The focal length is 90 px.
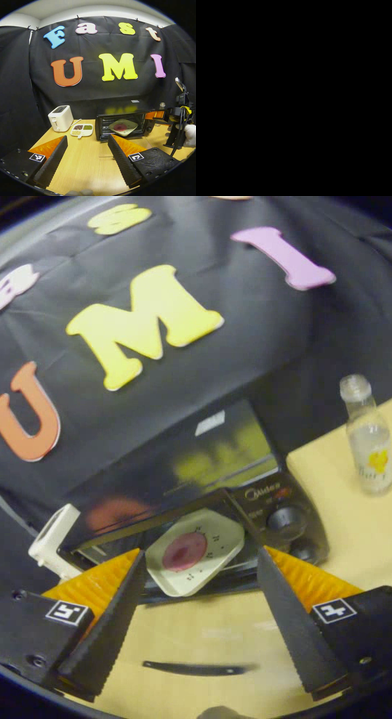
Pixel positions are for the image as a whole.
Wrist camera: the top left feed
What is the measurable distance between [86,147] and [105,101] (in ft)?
1.483

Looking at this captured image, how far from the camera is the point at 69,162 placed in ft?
0.934

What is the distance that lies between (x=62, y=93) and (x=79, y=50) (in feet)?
1.559

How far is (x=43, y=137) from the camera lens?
1.480 ft

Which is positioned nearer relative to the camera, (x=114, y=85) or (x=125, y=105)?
(x=125, y=105)

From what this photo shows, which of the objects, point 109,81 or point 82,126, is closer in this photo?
point 82,126

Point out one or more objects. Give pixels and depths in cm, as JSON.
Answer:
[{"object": "white toaster", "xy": [60, 118], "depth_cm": 49.4}]

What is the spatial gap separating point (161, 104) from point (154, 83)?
0.371 m

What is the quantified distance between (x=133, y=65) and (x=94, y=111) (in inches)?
24.07

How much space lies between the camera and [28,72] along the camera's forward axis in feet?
1.814

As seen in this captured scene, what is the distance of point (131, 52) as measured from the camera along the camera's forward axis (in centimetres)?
70.4

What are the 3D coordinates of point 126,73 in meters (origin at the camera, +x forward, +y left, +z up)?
(0.739, -0.264, 0.248)

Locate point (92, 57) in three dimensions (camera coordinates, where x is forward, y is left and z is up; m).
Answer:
(0.704, 0.036, 0.409)

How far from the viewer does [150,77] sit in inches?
28.34

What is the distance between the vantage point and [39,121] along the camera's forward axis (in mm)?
672

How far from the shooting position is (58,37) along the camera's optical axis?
0.606 m

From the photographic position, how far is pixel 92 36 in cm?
65.5

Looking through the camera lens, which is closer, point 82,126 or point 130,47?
point 82,126
